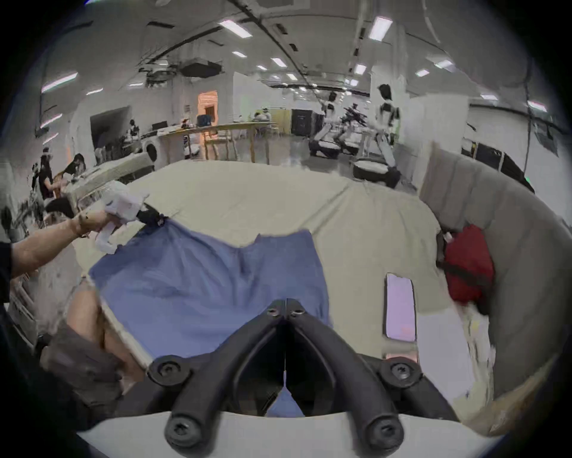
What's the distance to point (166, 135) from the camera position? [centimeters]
187.1 cm

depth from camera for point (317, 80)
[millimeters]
5626 mm

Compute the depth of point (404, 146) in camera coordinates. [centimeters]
259.7 cm

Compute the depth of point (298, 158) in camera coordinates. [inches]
134.6 in

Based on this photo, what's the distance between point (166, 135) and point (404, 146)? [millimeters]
4275 mm

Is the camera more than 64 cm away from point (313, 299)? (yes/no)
no

